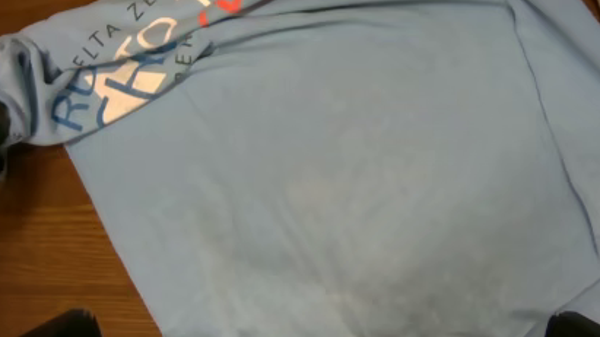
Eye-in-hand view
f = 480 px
<question>Checking: how far is the spot at (31, 254) from my camera right now?</question>
<answer>Close to 46.1 centimetres.</answer>
<question>How far from the camera would you say the spot at (378, 212) is?</question>
<answer>It's roughly 37.4 centimetres from the lens.</answer>
<question>Give me the range from the camera to the spot at (371, 251).</question>
<answer>Roughly 37.2 centimetres from the viewpoint.</answer>
